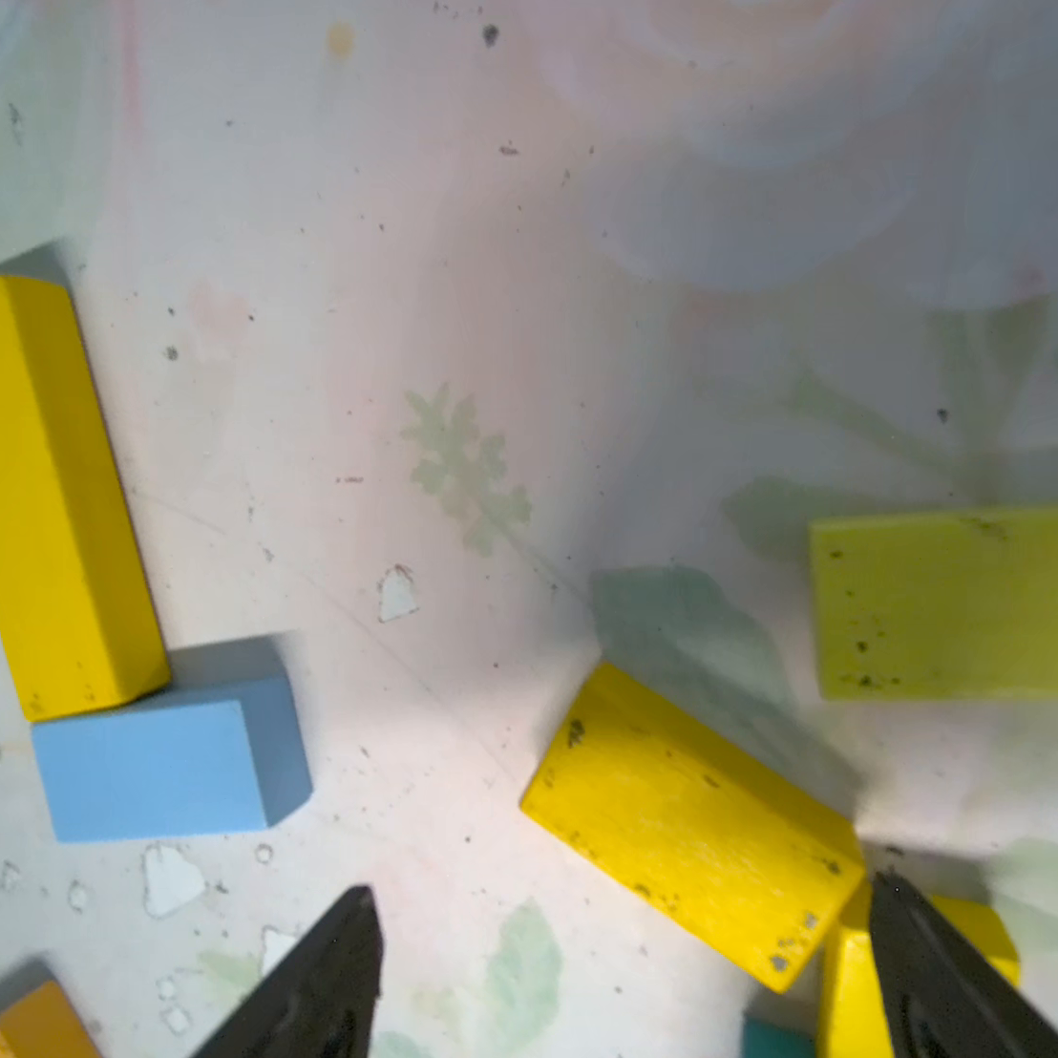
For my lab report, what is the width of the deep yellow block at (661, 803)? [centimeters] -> 3.2 cm.
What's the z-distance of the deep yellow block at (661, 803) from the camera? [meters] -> 0.120 m.
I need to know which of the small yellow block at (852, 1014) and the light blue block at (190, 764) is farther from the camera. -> The light blue block.
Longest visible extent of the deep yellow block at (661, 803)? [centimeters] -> 5.8 cm.
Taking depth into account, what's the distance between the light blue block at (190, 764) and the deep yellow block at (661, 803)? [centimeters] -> 10.4 cm.
